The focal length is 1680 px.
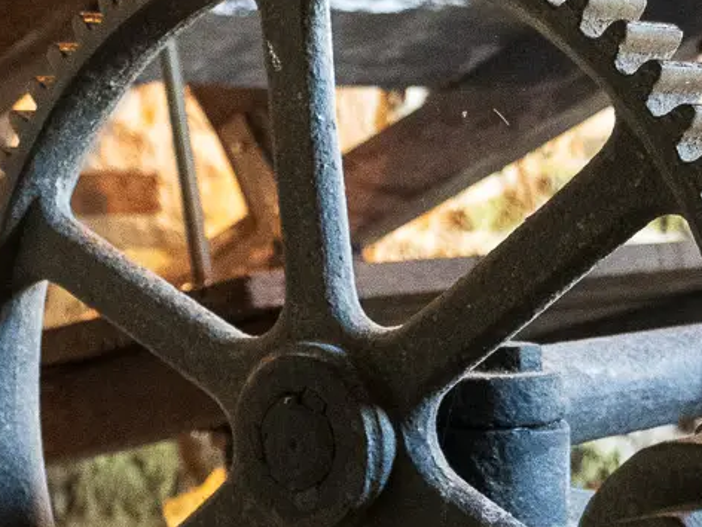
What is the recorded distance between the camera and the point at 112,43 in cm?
131

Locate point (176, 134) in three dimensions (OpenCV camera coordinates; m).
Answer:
(-0.20, -0.15, 1.92)

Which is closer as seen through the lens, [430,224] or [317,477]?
[317,477]

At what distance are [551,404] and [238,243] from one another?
2.16 meters

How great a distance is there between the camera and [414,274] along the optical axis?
1816mm

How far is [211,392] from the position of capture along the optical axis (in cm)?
128

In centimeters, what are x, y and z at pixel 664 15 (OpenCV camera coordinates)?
(50, -39, 269)

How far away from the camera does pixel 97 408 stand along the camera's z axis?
209 cm

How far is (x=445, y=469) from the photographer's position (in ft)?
3.68

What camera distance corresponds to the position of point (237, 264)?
10.7 feet

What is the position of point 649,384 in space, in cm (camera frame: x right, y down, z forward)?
(25, 10, 144)

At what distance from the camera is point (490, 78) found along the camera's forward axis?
115 inches

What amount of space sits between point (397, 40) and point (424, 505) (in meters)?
1.66

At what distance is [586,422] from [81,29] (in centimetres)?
52

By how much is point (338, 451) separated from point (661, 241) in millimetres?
1092

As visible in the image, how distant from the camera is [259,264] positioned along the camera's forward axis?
10.5 feet

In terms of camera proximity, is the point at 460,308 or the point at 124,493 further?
the point at 124,493

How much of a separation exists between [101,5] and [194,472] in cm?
316

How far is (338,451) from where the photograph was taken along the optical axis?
113cm

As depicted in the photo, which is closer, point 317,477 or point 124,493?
point 317,477

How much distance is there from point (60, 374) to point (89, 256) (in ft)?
2.55
